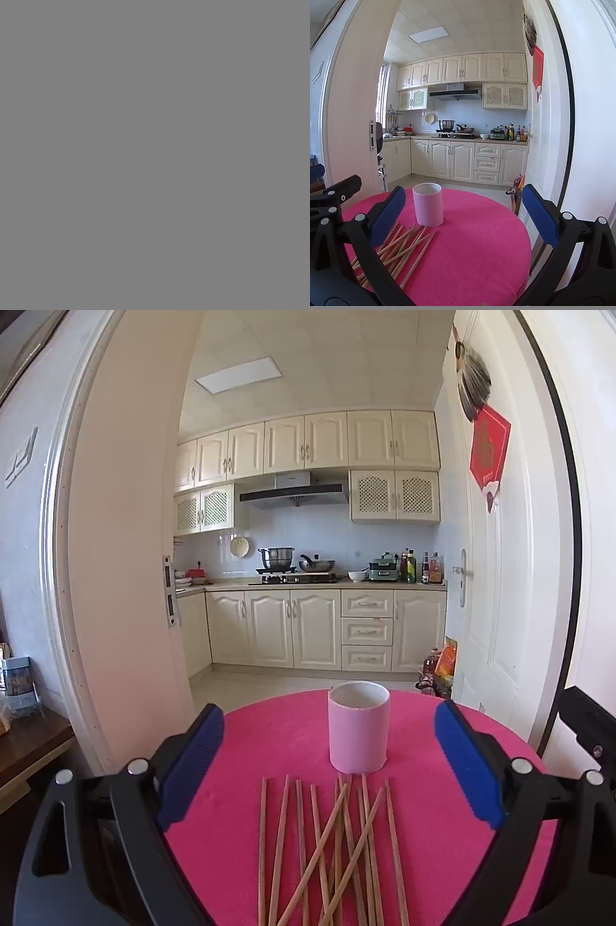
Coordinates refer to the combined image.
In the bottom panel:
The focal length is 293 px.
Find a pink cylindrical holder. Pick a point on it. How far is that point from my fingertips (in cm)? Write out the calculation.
Where the fingertips would meet: pixel (327, 703), depth ≈ 13.1 cm
Pink cylindrical holder: pixel (359, 727), depth ≈ 34.3 cm
Ahead = object depth - fingertip depth = 34.3 - 13.1 = 21.2 cm
Right of the fingertips ≈ 3.9 cm
Down from the fingertips ≈ 8.8 cm
Total distance = √(ahead² + right² + down²) = √(21.2² + 3.9² + 8.8²) = 23.3 cm
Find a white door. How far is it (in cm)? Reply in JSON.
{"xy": [491, 594], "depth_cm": 84.1}
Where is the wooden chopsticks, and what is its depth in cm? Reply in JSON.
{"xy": [320, 849], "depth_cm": 22.9}
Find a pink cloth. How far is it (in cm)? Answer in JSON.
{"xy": [278, 736], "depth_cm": 45.3}
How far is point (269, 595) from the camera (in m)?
2.386
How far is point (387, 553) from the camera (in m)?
2.592
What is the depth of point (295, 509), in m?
2.655
